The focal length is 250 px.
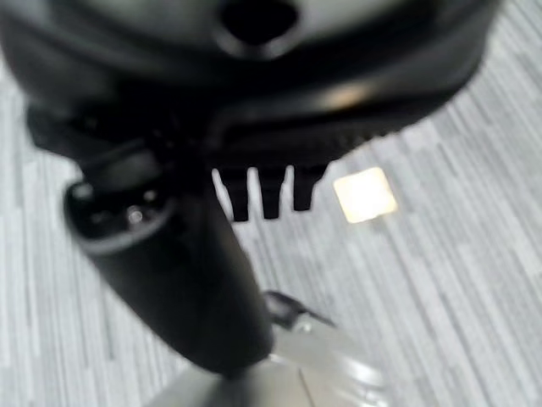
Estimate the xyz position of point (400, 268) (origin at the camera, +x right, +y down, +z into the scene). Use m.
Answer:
(0.295, 0.127, 0.577)

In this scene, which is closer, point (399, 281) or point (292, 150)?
point (292, 150)

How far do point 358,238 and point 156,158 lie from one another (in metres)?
0.592

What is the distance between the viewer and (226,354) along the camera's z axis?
0.147m

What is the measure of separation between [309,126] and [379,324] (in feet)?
1.970

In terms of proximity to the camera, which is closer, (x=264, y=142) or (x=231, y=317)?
(x=264, y=142)

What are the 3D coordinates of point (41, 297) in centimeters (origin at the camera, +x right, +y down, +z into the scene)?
(-60.3, 22.4, 67.0)

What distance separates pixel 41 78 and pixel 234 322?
12.3 cm

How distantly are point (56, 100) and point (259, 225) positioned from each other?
58.1cm

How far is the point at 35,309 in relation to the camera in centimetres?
66.5

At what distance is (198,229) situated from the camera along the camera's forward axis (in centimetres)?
9.4

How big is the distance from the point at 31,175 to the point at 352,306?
0.964m

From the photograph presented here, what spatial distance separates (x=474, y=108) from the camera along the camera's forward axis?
64.3 cm

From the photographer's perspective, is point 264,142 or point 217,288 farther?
point 217,288

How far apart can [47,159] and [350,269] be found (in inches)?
36.05

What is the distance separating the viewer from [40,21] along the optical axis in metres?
0.050

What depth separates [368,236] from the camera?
60.0 cm

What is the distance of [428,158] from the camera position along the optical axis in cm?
62.9

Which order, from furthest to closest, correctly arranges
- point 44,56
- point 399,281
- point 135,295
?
point 399,281 → point 135,295 → point 44,56

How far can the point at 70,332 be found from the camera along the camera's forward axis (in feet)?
2.094

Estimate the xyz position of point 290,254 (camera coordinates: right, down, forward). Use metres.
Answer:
(0.047, 0.102, 0.606)

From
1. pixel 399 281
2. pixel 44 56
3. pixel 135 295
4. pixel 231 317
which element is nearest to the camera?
pixel 44 56

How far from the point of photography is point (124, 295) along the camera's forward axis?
98 mm
